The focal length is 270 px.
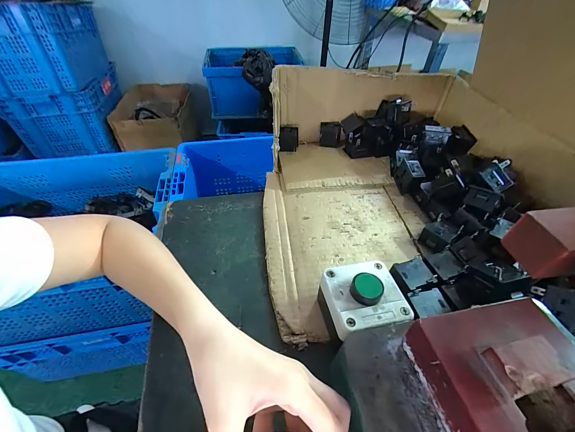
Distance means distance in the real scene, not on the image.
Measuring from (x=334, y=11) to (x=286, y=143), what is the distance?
129.3 cm

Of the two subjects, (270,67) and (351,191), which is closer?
(351,191)

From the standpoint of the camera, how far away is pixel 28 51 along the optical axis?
1025mm

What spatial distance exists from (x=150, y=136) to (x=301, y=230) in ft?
4.353

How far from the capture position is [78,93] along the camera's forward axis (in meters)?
1.169

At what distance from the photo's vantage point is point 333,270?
10.63 inches

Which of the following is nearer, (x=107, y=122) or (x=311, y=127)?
(x=311, y=127)

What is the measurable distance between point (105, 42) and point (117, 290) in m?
1.732

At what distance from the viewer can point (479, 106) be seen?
454 millimetres

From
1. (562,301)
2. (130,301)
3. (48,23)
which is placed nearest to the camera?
(562,301)

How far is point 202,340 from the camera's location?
0.625 feet

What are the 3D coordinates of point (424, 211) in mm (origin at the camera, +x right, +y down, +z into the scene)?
(203, -7, 396)

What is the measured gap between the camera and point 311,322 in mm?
282

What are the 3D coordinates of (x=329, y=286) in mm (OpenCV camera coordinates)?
(40, 68, 256)

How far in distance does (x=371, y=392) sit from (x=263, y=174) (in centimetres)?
77.1

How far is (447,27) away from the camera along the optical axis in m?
1.065

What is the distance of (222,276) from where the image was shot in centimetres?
32.0

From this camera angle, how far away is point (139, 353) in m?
0.824

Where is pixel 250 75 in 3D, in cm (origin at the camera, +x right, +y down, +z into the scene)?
(-17.7, -67.3, 128.1)

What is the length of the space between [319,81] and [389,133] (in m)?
0.157

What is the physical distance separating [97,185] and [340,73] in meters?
0.764

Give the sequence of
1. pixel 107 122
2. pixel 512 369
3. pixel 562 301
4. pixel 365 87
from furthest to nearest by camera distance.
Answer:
pixel 107 122 → pixel 365 87 → pixel 562 301 → pixel 512 369
